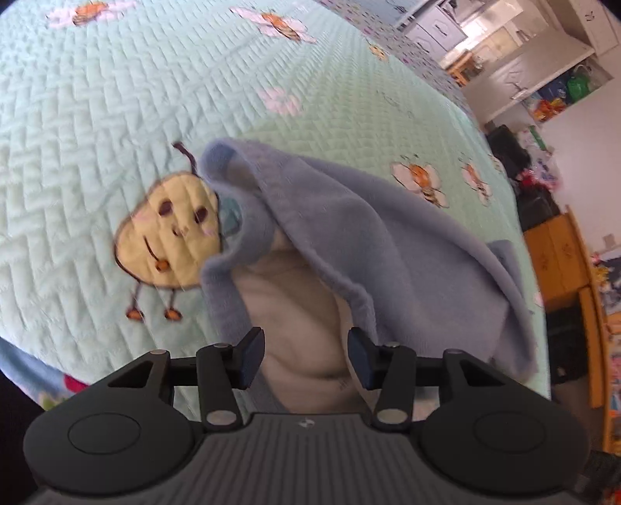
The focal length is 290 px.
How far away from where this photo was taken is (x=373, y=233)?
19.0 cm

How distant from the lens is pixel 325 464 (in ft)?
0.151

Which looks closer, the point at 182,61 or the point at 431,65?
the point at 182,61

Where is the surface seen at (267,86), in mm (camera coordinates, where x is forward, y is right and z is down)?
(299, -46, -210)

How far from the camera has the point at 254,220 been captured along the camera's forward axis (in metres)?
0.160

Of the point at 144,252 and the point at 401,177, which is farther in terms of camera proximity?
the point at 401,177

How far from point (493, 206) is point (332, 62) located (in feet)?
1.707

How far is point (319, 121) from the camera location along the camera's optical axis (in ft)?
1.068

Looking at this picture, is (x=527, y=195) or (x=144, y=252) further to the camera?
(x=527, y=195)

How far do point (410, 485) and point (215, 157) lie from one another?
7.78 inches

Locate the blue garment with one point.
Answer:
(388,241)

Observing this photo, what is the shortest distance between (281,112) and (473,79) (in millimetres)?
3584

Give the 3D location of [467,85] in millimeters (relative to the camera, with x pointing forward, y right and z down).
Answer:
(2556, 1925, -2093)

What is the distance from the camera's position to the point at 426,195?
40.3 cm

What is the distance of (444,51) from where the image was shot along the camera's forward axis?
5.698 feet

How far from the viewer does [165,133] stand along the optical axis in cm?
20.3

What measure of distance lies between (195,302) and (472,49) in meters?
4.418

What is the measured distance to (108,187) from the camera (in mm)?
163
